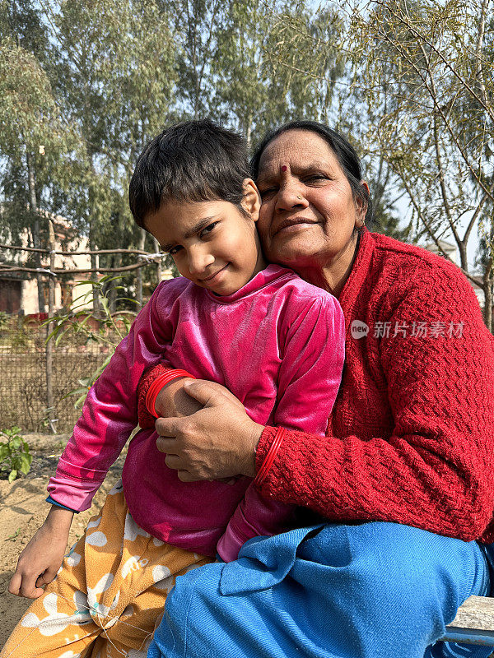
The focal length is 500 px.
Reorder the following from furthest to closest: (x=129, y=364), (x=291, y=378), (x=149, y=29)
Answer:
(x=149, y=29) > (x=129, y=364) > (x=291, y=378)

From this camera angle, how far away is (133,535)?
153 cm

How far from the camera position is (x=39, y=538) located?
5.02ft

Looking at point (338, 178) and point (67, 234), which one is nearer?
point (338, 178)

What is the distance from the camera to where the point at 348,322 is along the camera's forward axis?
1.45 meters

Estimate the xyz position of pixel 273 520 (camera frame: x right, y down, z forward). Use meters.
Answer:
(0.07, 0.49, 1.27)

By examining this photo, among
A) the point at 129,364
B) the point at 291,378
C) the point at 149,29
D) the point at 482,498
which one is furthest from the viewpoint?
the point at 149,29

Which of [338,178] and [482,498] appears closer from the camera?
[482,498]

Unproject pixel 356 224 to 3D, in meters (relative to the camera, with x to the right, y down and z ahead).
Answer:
(0.36, -0.34, 1.64)

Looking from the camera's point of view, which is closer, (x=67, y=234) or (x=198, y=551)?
(x=198, y=551)

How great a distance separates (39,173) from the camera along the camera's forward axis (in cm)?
1864

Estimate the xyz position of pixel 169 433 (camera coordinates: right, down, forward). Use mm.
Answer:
(-207, 278, 1334)

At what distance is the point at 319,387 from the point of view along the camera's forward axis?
51.5 inches

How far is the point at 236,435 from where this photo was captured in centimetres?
122

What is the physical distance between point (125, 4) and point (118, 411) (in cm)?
2036

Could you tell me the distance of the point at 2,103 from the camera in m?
16.3

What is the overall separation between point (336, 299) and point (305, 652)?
33.8 inches

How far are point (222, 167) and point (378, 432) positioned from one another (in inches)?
33.8

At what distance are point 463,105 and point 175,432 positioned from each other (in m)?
4.23

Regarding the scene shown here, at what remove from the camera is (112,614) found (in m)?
1.42

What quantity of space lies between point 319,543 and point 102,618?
0.73m

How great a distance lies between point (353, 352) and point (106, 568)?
0.98 meters

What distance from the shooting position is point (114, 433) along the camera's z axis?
1639 mm
